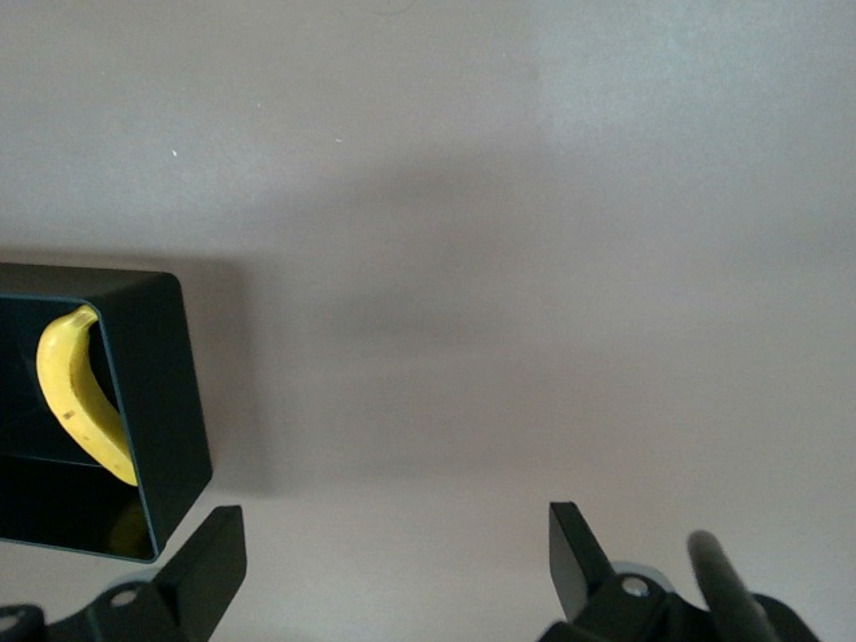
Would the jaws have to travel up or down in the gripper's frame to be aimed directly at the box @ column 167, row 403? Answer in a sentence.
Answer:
To aim directly at the box @ column 167, row 403, the end effector must shift, in its own frame, down.
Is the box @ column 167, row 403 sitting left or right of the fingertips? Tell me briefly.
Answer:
Hmm, left.
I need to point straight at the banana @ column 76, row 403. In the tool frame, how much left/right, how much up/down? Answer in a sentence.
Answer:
It's 29.7 cm left and 4.3 cm down in the gripper's frame.
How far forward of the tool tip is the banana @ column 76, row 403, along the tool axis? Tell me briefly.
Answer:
Still 28.5 cm.
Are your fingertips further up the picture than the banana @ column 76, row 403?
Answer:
No.
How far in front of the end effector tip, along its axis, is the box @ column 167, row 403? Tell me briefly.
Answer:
Looks like 26.5 cm.
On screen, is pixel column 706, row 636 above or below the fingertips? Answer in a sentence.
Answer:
Pixel column 706, row 636 appears below the fingertips in the frame.
